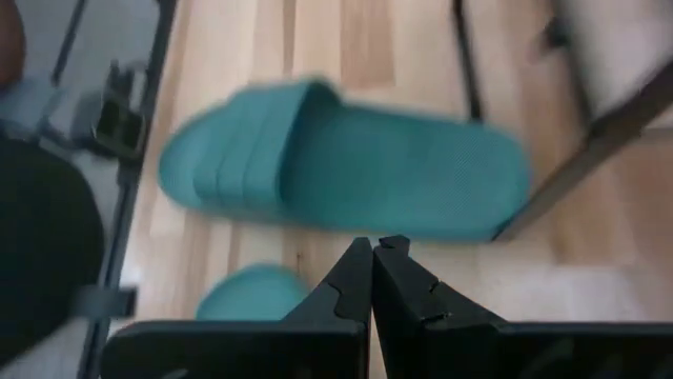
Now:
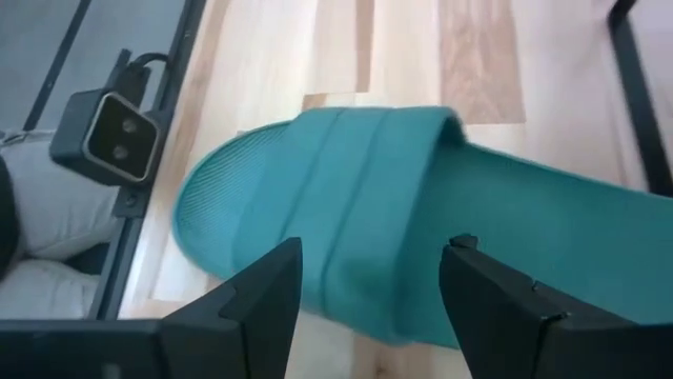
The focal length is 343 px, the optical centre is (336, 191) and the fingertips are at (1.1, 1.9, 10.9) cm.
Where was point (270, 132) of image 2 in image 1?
[216, 113]
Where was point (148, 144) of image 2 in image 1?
[137, 128]
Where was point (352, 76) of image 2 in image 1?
[281, 62]
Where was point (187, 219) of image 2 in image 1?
[168, 174]
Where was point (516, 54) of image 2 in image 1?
[392, 34]
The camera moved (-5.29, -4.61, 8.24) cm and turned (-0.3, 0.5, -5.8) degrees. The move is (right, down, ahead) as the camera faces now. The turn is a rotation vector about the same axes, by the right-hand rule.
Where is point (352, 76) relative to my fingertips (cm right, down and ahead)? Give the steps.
In image 1: (281, 62)
Lens distortion: small
Without the rotation = (281, 62) rotated by (0.3, -0.5, 5.8) degrees = (291, 55)
Parallax in x = 291 - 352 = -61 px
Pixels from centre = 291 - 336 = -45 px
Depth = (focal length · move right - pixels from centre · move ahead) / parallax = (343 · (-5.29) - (-45) · 8.24) / (-61) = (-1814.47 - (-370.8)) / (-61) = -1443.67 / (-61) = 23.7 cm
Right of the camera = (x - centre x) · depth / focal length = (352 - 336) · 23.7 / 343 = 1.1 cm
Down from the camera = (y - centre y) · depth / focal length = (76 - 191) · 23.7 / 343 = -7.9 cm
From the fingertips = (right, down, depth) - fingertips = (1.1, -7.9, 23.7) - (1.1, 1.9, 10.9) = (0.0, -9.8, 12.8) cm
Between the fingers? no
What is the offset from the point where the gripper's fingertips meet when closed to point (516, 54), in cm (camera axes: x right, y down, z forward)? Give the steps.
In image 1: (392, 34)
Lens distortion: small
Without the rotation = (392, 34) rotated by (0.3, -0.5, 5.8) degrees = (405, 38)
Parallax in x = 405 - 516 = -111 px
Pixels from centre = 405 - 336 = 69 px
Depth = (focal length · move right - pixels from centre · move ahead) / parallax = (343 · (-5.29) - 69 · 8.24) / (-111) = (-1814.47 - 568.56) / (-111) = -2383.03 / (-111) = 21.5 cm
Right of the camera ≈ 11.5 cm
Down from the camera ≈ -8.7 cm
From the fingertips = (right, down, depth) - fingertips = (11.5, -8.7, 21.5) - (1.1, 1.9, 10.9) = (10.4, -10.6, 10.6) cm
Between the fingers? no
